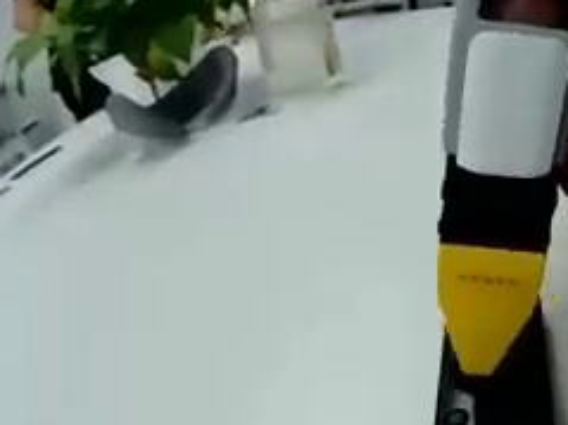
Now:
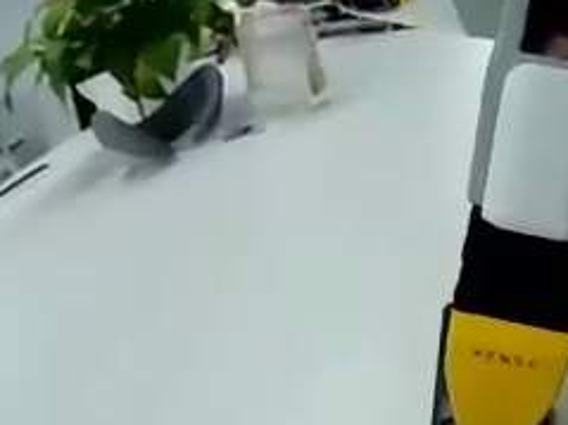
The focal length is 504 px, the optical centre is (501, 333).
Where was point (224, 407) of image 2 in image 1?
[240, 393]
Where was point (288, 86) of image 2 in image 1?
[304, 67]
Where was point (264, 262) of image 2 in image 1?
[280, 246]
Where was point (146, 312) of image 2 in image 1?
[161, 296]
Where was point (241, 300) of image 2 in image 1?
[256, 285]
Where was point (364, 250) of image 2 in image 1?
[380, 235]
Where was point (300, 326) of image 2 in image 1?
[316, 312]
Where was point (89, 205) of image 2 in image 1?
[103, 187]
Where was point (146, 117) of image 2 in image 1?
[160, 99]
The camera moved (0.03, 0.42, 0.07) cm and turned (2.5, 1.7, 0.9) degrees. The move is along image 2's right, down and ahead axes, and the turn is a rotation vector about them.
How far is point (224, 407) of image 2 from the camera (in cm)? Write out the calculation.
In image 1: (240, 393)
Lens distortion: too large to triangulate
Depth: about 17.8 cm
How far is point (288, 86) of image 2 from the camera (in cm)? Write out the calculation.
In image 1: (304, 67)
Lens distortion: too large to triangulate
Depth: about 50.0 cm
